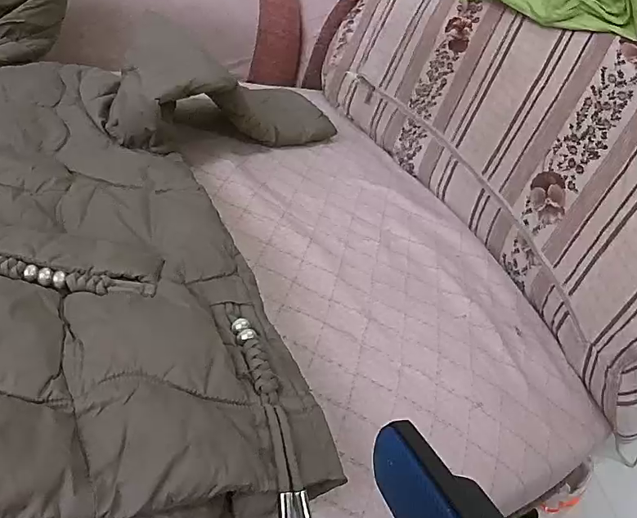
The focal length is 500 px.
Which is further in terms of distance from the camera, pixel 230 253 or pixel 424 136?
pixel 424 136

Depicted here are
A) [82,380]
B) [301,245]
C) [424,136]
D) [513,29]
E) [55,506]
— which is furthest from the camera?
[424,136]

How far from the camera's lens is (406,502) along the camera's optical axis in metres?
0.098

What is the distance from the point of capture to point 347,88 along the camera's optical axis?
2.730 ft

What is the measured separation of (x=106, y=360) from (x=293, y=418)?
0.346 ft

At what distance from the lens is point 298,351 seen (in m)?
0.362

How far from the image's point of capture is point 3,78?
1.573 ft

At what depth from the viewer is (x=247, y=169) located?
552mm

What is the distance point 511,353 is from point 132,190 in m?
0.379

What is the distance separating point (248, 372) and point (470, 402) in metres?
0.213

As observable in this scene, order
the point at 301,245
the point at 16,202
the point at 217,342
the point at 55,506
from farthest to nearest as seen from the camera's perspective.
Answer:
the point at 301,245
the point at 16,202
the point at 217,342
the point at 55,506

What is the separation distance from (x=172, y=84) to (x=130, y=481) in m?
0.365

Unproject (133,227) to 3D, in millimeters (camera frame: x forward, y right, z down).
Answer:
(339, -131, -23)

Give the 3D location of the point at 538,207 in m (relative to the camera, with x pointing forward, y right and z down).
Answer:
(0.545, 0.261, -0.060)

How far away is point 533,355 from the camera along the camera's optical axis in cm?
48.0

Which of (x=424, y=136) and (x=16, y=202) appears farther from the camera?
(x=424, y=136)

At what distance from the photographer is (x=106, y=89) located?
0.540 meters

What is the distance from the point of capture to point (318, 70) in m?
0.891

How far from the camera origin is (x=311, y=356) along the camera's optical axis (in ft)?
1.189

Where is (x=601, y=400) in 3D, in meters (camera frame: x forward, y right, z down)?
(0.459, 0.312, 0.139)

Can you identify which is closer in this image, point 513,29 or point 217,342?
point 217,342

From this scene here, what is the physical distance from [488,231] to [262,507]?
1.556 ft

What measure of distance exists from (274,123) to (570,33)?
397mm
